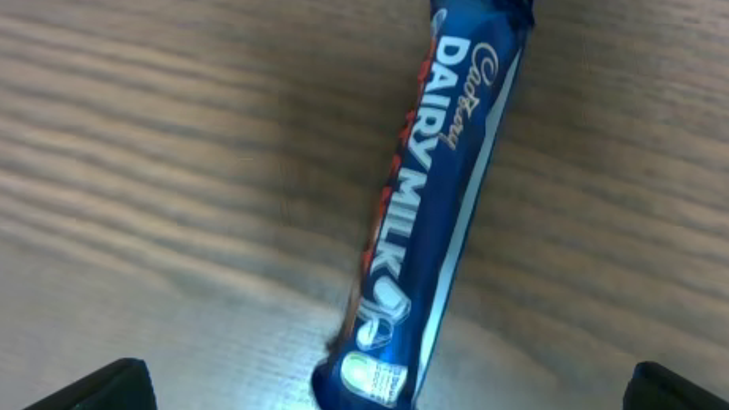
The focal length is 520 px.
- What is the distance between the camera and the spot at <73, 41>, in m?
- 0.191 m.
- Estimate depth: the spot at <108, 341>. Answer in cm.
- 18.6 cm.
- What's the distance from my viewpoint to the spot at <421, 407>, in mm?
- 175 mm.
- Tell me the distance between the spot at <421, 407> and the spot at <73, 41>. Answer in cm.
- 18.1 cm.
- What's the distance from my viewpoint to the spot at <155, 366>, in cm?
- 18.4 cm.
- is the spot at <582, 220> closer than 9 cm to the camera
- No.
